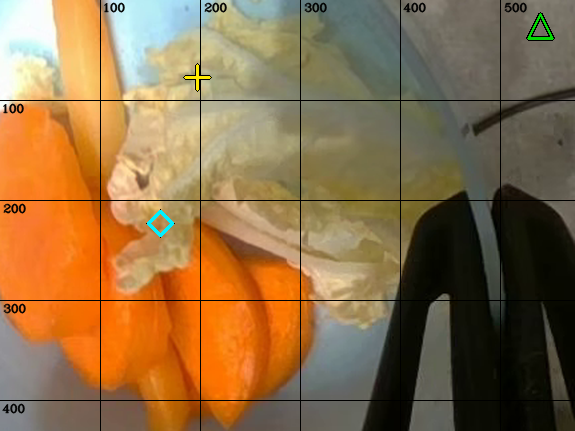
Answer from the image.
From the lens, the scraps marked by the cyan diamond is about five inches away.
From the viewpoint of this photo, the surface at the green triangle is twenty-one inches away.
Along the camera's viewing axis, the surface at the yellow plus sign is five inches out.
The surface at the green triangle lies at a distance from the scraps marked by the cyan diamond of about eighteen inches.
